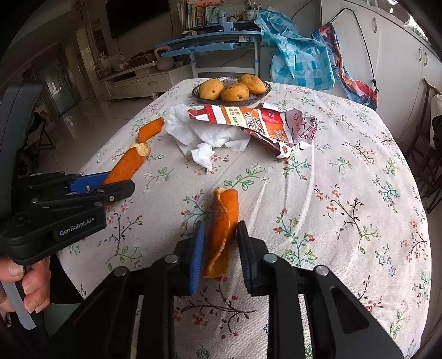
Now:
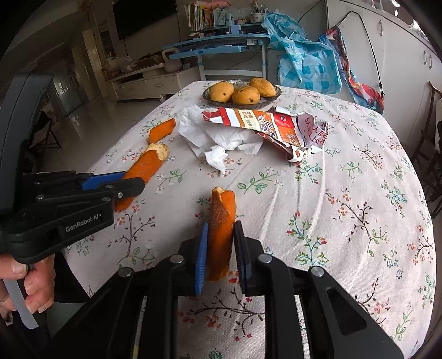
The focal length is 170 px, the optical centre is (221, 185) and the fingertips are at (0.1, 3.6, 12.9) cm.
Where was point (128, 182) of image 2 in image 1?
[118, 185]
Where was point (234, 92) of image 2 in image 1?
[223, 89]
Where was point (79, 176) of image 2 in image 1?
[69, 176]
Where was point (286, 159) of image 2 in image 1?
[274, 156]
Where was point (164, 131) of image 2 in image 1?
[153, 129]
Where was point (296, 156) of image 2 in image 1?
[283, 152]
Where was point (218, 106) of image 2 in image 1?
[206, 103]
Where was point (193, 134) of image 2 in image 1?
[180, 132]
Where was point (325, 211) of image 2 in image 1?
[313, 207]
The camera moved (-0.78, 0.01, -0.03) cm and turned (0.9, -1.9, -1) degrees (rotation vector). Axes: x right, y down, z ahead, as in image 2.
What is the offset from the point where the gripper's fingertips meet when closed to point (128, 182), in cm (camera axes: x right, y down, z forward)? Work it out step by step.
In image 1: (118, 185)
Lens distortion: too large to triangulate
Estimated depth ≈ 14.2 cm
Right of the camera ≈ -8.7 cm
Down from the camera ≈ -0.3 cm
Offset = (right, down, depth) − fingertips = (-8.7, -0.3, 14.2) − (0.1, 3.6, 12.9) = (-8.8, -3.9, 1.3) cm
If I closed now, would that point be between the fingertips? no
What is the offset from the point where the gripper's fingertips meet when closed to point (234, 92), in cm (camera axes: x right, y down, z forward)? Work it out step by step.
In image 1: (223, 89)
Lens distortion: too large to triangulate
Estimated depth ≈ 26.4 cm
Right of the camera ≈ 2.3 cm
Down from the camera ≈ -16.1 cm
Offset = (right, down, depth) − fingertips = (2.3, -16.1, 26.4) − (0.1, 3.6, 12.9) = (2.2, -19.7, 13.5) cm
If I closed now, would that point be between the fingertips? no
